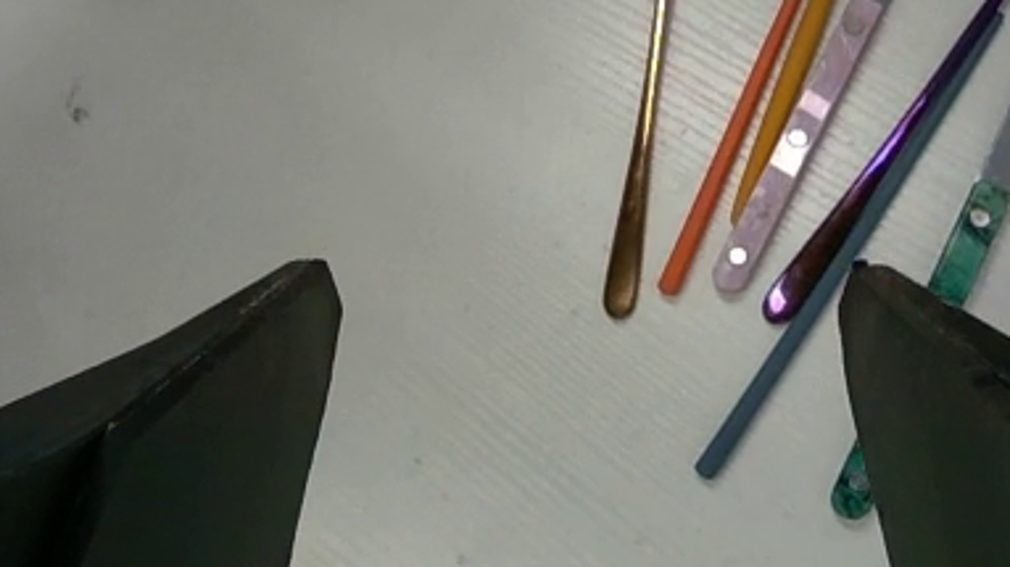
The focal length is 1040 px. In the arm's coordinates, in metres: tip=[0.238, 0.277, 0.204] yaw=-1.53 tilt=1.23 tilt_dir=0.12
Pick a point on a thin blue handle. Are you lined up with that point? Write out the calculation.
Thin blue handle: at (758, 402)
Where the gripper would land, going straight down: (723, 426)
Gap right in the picture ≈ 0.011 m
Gap up in the picture ≈ 0.007 m
Picture right, in the arm's axes = (cos(yaw), sin(yaw)) = (cos(-1.53), sin(-1.53)) = (0.041, -0.999)
Picture up, in the arm's axes = (-sin(yaw), cos(yaw)) = (0.999, 0.041)
Move = gap right × picture right + gap up × picture up = 0.011 × (0.041, -0.999) + 0.007 × (0.999, 0.041) = (0.007, -0.011) m
New position = tip + move = (0.238, 0.277) + (0.007, -0.011) = (0.245, 0.266) m
Distance to move = √(0.007² + (-0.011)²) = 0.013 m
Lined up (within 0.02 m)? 0.013 < 0.02, so yes
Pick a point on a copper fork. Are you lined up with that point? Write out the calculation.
Copper fork: at (657, 40)
Where the gripper would land, going straight down: (723, 426)
Gap right in the picture ≈ -0.017 m
Gap up in the picture ≈ 0.137 m
Picture right, in the arm's axes = (cos(yaw), sin(yaw)) = (cos(-1.53), sin(-1.53)) = (0.041, -0.999)
Picture up, in the arm's axes = (-sin(yaw), cos(yaw)) = (0.999, 0.041)
Move = gap right × picture right + gap up × picture up = -0.017 × (0.041, -0.999) + 0.137 × (0.999, 0.041) = (0.136, 0.023) m
New position = tip + move = (0.238, 0.277) + (0.136, 0.023) = (0.374, 0.300) m
Distance to move = √(0.136² + 0.023²) = 0.138 m
Lined up (within 0.02 m)? 0.138 ≥ 0.02, so no
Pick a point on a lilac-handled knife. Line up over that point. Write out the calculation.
Lilac-handled knife: at (868, 27)
Where the gripper would land, going straight down: (723, 426)
Gap right in the picture ≈ 0.057 m
Gap up in the picture ≈ 0.133 m
Picture right, in the arm's axes = (cos(yaw), sin(yaw)) = (cos(-1.53), sin(-1.53)) = (0.041, -0.999)
Picture up, in the arm's axes = (-sin(yaw), cos(yaw)) = (0.999, 0.041)
Move = gap right × picture right + gap up × picture up = 0.057 × (0.041, -0.999) + 0.133 × (0.999, 0.041) = (0.135, -0.051) m
New position = tip + move = (0.238, 0.277) + (0.135, -0.051) = (0.373, 0.226) m
Distance to move = √(0.135² + (-0.051)²) = 0.144 m
Already lined up (within 0.02 m)? 0.144 ≥ 0.02, so no
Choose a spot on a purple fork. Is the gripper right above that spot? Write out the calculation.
Purple fork: at (890, 149)
Where the gripper would land, going straight down: (723, 426)
Gap right in the picture ≈ 0.061 m
Gap up in the picture ≈ 0.089 m
Picture right, in the arm's axes = (cos(yaw), sin(yaw)) = (cos(-1.53), sin(-1.53)) = (0.041, -0.999)
Picture up, in the arm's axes = (-sin(yaw), cos(yaw)) = (0.999, 0.041)
Move = gap right × picture right + gap up × picture up = 0.061 × (0.041, -0.999) + 0.089 × (0.999, 0.041) = (0.091, -0.057) m
New position = tip + move = (0.238, 0.277) + (0.091, -0.057) = (0.329, 0.220) m
Distance to move = √(0.091² + (-0.057)²) = 0.107 m
Lined up (within 0.02 m)? 0.107 ≥ 0.02, so no
